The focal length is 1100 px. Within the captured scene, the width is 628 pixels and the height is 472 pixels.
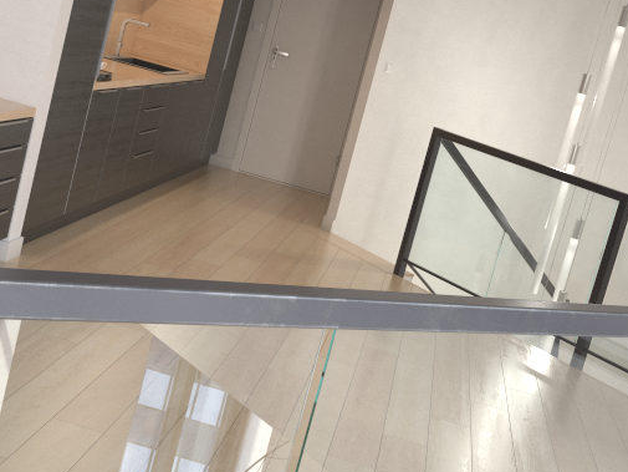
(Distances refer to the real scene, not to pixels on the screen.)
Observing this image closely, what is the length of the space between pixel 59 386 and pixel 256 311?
0.29m

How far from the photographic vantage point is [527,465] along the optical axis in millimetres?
2112

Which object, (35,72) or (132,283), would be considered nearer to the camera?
(132,283)

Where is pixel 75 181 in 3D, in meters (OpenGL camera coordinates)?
(-1.30, 0.30, -6.03)

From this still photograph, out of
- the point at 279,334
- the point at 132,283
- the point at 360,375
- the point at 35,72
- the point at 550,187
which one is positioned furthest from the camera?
the point at 550,187

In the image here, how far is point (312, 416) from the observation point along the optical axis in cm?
173

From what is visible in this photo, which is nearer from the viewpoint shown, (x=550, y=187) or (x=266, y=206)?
(x=550, y=187)

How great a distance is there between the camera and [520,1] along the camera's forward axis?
28.0ft

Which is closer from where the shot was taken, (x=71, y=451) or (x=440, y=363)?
(x=71, y=451)

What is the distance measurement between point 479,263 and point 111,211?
7.58 ft

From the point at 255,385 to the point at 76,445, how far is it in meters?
0.28

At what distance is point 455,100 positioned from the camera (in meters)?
8.44

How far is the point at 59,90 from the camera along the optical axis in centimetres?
537

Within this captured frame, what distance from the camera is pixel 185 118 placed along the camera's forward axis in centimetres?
820

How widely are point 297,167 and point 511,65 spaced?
2118 mm

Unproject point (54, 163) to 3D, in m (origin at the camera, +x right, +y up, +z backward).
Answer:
(-1.32, 0.37, -5.61)

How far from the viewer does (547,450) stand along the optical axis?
214cm

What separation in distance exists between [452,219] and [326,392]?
5298 mm

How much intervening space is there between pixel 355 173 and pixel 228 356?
6522 mm

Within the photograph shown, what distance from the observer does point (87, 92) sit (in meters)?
5.80

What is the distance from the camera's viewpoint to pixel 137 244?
6.26m

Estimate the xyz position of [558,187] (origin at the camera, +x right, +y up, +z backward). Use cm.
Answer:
(141, 28, -632)

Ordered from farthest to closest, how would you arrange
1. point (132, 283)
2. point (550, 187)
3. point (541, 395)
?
point (550, 187), point (541, 395), point (132, 283)
